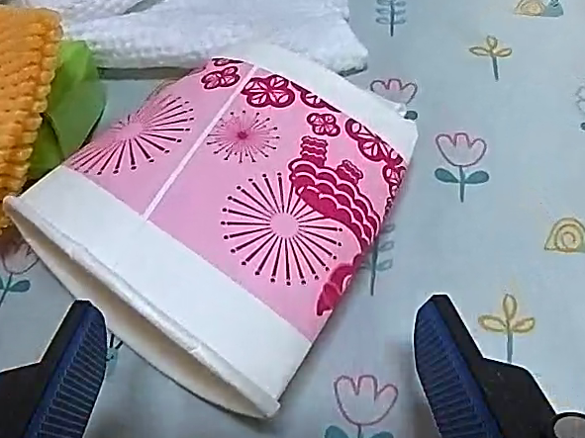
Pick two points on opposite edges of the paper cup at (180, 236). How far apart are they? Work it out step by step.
Physical size ≈ 8.9 cm
Opposite edges: (122, 338), (288, 51)
Size in pixels = √((288 - 122)² + (338 - 51)²) = 332 px
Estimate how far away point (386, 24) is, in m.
0.215
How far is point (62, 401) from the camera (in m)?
0.093
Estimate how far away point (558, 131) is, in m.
0.172
